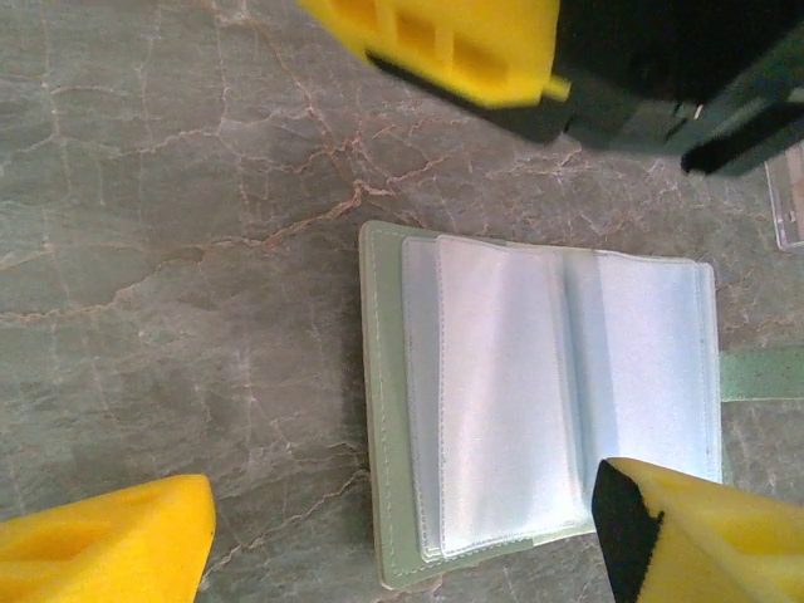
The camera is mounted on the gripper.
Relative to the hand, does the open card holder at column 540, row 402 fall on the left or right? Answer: Right.
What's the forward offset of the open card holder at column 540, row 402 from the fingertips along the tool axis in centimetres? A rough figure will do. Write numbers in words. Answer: Seven centimetres.
